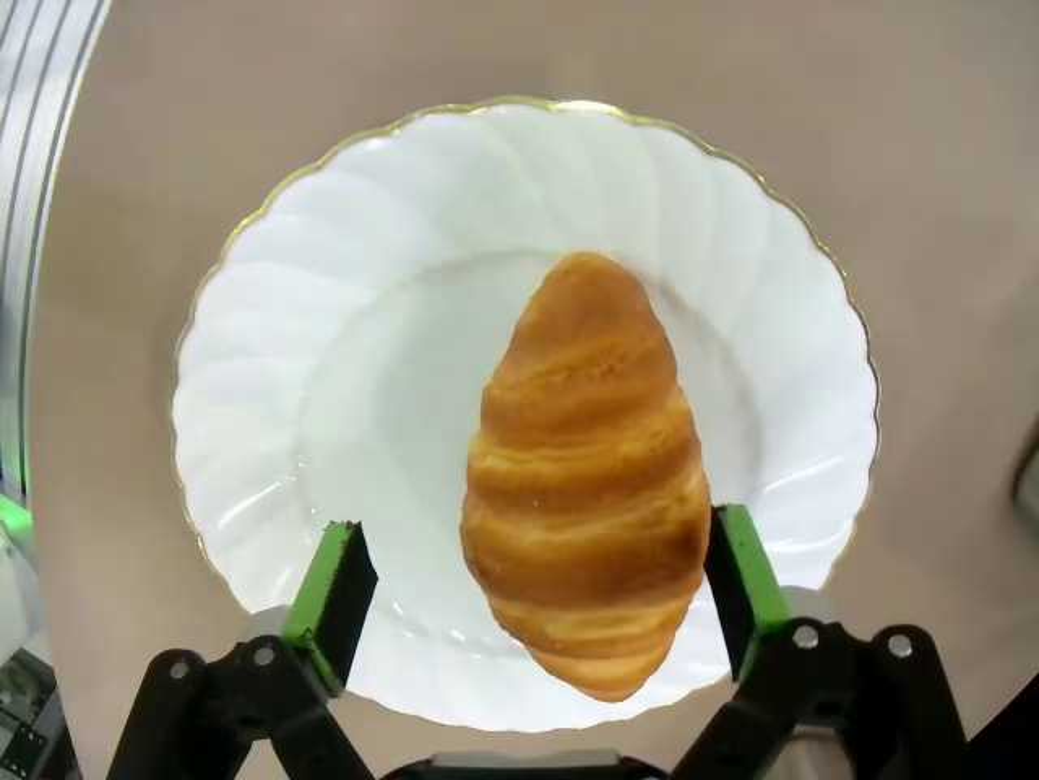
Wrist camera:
Operator: will need to grip the bread at pixel <585, 472>, how wide is it
No need to be exact.
Robot: around 0.06 metres
Operator: The bread at pixel <585, 472> is how far from the white plate at pixel <323, 324>? No need to be exact.
Robot: around 0.08 metres
Operator: Depth of the bread at pixel <585, 472> from the viewer? No need to be exact.
Robot: around 0.14 metres
